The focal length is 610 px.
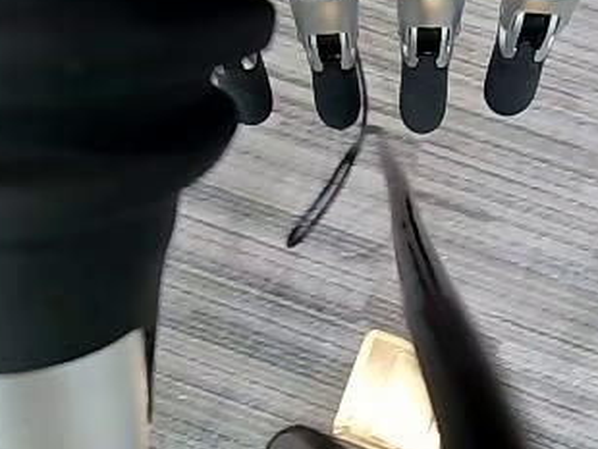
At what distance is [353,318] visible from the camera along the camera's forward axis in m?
0.583

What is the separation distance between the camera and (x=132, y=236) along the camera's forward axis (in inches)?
2.57

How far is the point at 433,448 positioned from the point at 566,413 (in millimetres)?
131

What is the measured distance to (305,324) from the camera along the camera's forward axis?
0.586m

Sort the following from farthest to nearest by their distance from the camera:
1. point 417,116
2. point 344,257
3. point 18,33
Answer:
point 344,257 > point 417,116 > point 18,33

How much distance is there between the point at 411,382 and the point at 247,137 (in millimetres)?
292

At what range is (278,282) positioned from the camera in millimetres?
597

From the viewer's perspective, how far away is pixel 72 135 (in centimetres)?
5.6

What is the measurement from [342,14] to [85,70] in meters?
0.106

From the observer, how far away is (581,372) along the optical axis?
1.804 feet

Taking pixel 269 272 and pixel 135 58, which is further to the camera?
pixel 269 272

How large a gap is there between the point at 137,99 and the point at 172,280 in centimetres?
57.0

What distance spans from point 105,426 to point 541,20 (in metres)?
0.119

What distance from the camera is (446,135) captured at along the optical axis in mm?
610

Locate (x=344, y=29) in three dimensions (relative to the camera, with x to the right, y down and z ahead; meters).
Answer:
(0.012, -0.048, 0.155)

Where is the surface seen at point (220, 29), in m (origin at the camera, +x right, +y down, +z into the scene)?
(-0.007, -0.018, 0.061)

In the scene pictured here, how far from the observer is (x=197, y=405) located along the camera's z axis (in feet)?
1.917

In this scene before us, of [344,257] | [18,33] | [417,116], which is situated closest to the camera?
[18,33]

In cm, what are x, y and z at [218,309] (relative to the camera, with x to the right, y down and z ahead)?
(-7.6, 8.2, 60.0)

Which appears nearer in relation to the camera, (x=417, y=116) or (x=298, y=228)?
(x=417, y=116)

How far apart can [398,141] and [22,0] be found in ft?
1.908

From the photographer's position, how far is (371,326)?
580 millimetres

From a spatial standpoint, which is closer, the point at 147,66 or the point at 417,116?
the point at 147,66
